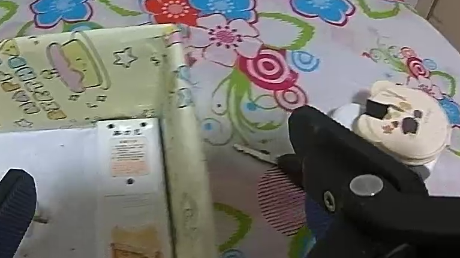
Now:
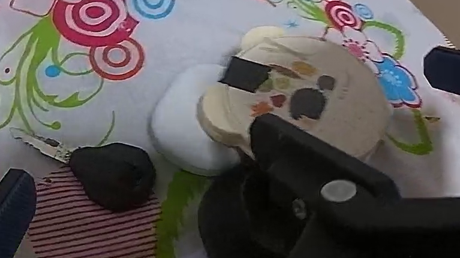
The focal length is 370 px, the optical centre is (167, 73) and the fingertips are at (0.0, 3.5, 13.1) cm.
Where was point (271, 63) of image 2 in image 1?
[389, 103]
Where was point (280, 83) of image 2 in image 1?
[395, 114]
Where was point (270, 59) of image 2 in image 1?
[388, 100]
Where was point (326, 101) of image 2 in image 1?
[418, 124]
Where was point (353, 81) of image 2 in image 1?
[431, 112]
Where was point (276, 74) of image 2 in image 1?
[392, 109]
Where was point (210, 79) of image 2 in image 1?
[356, 112]
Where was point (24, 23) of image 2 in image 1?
[221, 71]
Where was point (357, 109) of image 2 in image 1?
[433, 128]
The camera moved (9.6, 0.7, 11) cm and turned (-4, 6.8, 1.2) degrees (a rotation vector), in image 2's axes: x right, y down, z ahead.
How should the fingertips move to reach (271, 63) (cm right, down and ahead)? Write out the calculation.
Match in image 1: (389, 103)
Lens distortion: too large to triangulate
Depth by eye ≈ 16.0 cm
Right of the camera = (x − centre x) × depth ÷ focal length = (271 − 167) × 16.0 ÷ 370 = 4.5 cm
Down from the camera = (y − centre y) × depth ÷ focal length = (63 − 73) × 16.0 ÷ 370 = -0.4 cm
From the fingertips = (right, down, depth) − fingertips = (4.5, -0.4, 16.0) − (0.0, 3.5, 13.1) = (4.5, -3.9, 2.9) cm
Between the fingers? no
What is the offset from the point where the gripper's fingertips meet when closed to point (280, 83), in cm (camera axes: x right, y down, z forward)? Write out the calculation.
Match in image 1: (395, 114)
Lens distortion: too large to triangulate
Depth by eye ≈ 15.2 cm
Right of the camera ≈ 4.8 cm
Down from the camera ≈ 0.4 cm
From the fingertips = (right, down, depth) − fingertips = (4.8, 0.4, 15.2) − (0.0, 3.5, 13.1) = (4.8, -3.1, 2.1) cm
Between the fingers? no
